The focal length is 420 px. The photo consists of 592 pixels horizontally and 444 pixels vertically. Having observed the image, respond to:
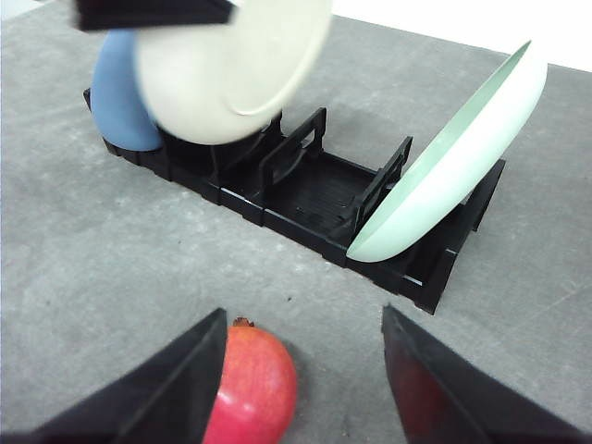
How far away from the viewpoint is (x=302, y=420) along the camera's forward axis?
29.0cm

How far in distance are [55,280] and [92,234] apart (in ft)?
0.183

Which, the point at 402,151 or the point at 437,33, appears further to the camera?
the point at 437,33

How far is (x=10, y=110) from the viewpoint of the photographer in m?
0.561

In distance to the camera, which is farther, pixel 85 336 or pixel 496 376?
pixel 85 336

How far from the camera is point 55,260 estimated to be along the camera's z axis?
38.7 cm

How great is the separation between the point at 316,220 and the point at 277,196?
4.7 cm

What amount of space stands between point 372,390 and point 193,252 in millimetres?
199

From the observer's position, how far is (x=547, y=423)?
0.069 m

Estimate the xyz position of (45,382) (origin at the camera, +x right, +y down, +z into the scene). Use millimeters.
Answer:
(-191, 119, 310)

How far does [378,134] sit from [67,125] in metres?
0.392

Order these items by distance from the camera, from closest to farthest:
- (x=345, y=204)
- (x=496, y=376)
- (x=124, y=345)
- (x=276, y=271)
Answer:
(x=496, y=376) < (x=124, y=345) < (x=276, y=271) < (x=345, y=204)

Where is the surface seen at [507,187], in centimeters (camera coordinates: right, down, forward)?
(21.3, -3.5, 44.0)

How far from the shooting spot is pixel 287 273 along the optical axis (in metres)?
0.373

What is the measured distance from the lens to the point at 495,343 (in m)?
0.324

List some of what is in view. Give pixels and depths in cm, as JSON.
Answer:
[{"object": "pomegranate", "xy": [251, 383], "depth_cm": 23.8}, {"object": "white plate", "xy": [232, 75], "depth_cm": 27.0}]

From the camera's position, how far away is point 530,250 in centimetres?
38.5

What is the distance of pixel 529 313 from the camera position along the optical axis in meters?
0.341
